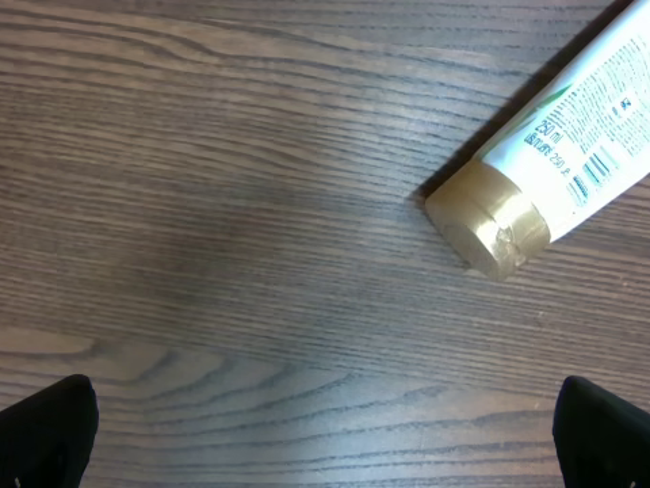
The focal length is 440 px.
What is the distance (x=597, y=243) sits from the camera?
0.719 feet

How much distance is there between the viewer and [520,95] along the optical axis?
0.684 ft

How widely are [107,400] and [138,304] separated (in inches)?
2.32

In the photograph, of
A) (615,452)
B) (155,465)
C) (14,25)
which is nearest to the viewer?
(615,452)

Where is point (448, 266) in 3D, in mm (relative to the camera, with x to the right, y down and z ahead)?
(62, 11, 222)

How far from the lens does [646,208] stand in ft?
0.71

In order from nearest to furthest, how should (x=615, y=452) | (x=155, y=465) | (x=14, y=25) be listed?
(x=615, y=452), (x=14, y=25), (x=155, y=465)

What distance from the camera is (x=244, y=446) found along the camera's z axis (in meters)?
0.24

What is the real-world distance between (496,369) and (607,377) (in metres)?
0.06

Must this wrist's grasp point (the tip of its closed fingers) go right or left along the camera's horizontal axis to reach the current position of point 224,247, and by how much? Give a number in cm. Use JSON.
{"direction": "left", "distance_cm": 4.9}

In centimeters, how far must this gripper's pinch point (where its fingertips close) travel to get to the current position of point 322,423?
15.5

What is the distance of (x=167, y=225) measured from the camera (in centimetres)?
22.1

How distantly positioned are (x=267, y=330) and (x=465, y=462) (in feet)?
0.43

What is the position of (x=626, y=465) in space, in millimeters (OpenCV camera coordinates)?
(46, 34, 68)

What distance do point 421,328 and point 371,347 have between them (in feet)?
0.09

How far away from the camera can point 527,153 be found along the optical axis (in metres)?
0.17

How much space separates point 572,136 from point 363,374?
147 mm

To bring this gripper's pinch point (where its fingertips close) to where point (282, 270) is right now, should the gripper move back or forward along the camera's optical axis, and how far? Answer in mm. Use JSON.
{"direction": "forward", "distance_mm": 128}

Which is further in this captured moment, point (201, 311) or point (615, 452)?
point (201, 311)

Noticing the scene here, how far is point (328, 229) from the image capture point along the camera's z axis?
0.22m

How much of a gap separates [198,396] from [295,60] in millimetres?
180

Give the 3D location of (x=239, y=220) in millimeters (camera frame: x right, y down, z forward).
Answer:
(-43, -12, 220)

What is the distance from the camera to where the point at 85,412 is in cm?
9.3

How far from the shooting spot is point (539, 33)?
0.20m

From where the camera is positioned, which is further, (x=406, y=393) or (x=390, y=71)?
(x=406, y=393)

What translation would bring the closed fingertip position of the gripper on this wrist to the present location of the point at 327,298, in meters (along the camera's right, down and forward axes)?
(0.003, -0.006, 0.130)

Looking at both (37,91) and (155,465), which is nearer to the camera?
(37,91)
